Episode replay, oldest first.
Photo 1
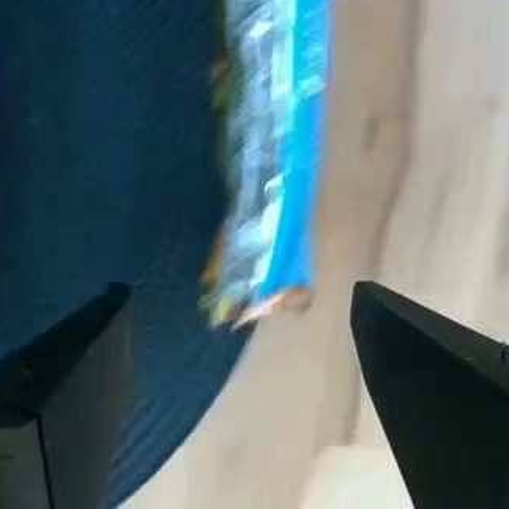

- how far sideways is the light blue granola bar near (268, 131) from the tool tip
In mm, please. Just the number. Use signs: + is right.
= 5
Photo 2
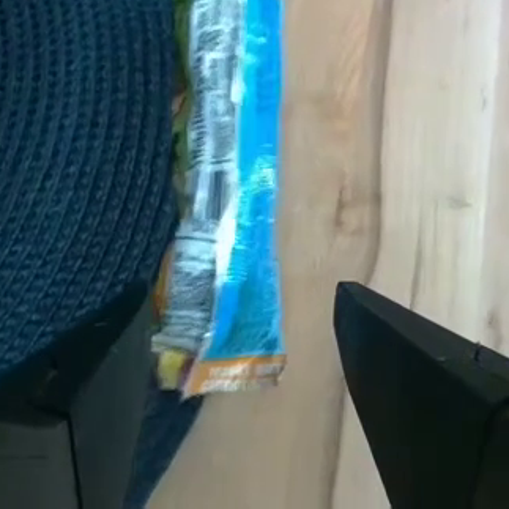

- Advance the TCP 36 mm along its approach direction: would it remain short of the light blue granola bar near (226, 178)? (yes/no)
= No
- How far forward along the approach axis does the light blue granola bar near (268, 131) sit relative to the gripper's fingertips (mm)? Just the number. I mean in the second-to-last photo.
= 32
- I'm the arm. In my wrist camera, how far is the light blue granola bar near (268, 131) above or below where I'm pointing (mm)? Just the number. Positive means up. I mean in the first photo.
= 32
